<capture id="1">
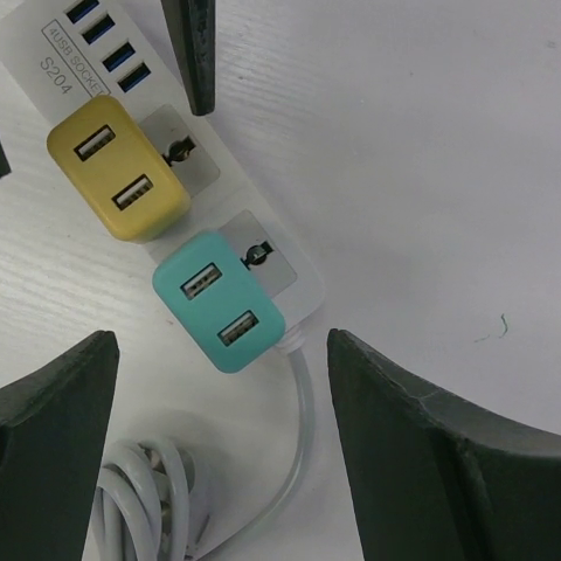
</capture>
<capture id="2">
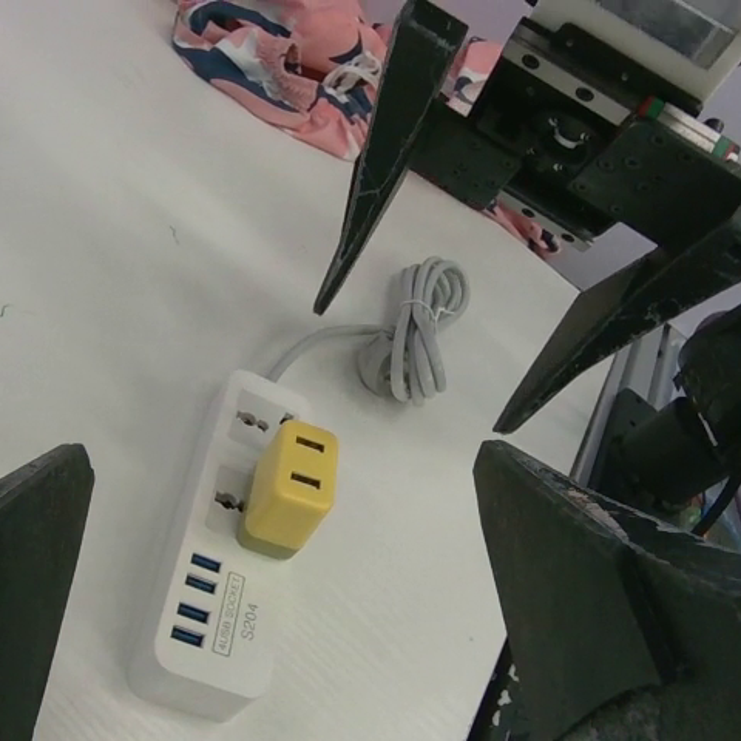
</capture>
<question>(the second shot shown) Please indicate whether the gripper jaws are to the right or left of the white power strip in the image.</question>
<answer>Right.</answer>
